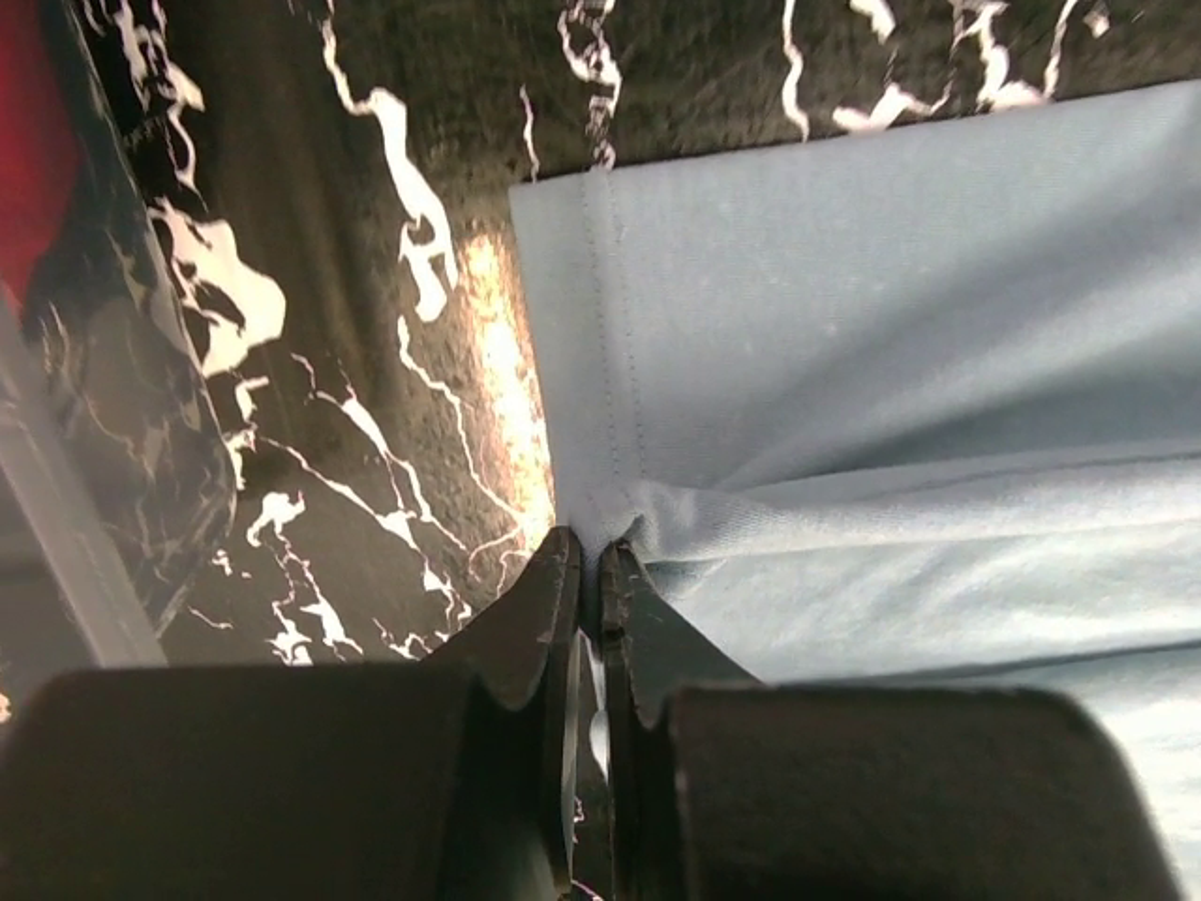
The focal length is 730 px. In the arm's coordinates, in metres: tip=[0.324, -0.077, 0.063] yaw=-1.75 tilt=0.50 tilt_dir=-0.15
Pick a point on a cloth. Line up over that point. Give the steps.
Cloth: at (873, 383)
Spot straight below the gripper: (599, 462)
Offset right in the picture ≈ 0.069 m
Offset up in the picture ≈ 0.025 m
Picture right, in the arm's axes = (cos(yaw), sin(yaw)) = (cos(-1.75), sin(-1.75)) = (-0.178, -0.984)
Picture up, in the arm's axes = (-sin(yaw), cos(yaw)) = (0.984, -0.178)
Move = offset right · picture right + offset up · picture up = 0.069 · (-0.178, -0.984) + 0.025 · (0.984, -0.178) = (0.012, -0.072) m
Target = tip + move = (0.324, -0.077) + (0.012, -0.072) = (0.336, -0.149) m
Distance to move = √(0.012² + (-0.072)²) = 0.073 m
Lined up to begin with (within 0.02 m)? 0.073 ≥ 0.02, so no
